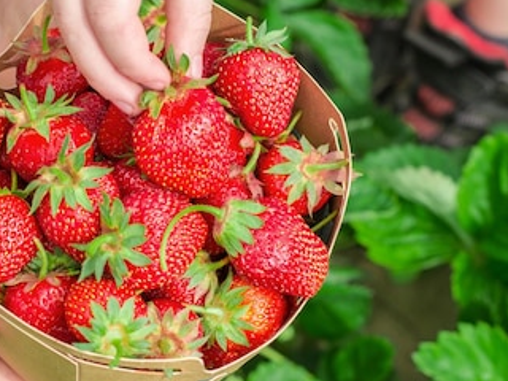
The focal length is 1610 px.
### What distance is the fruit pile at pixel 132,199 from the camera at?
It's about 575 mm away.

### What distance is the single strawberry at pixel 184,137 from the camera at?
It's about 559 mm away.

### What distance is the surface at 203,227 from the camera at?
It's about 578 mm away.

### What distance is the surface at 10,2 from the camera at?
It's about 718 mm away.

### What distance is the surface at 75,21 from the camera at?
It's about 559 mm away.

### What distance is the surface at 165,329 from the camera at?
It's about 561 mm away.

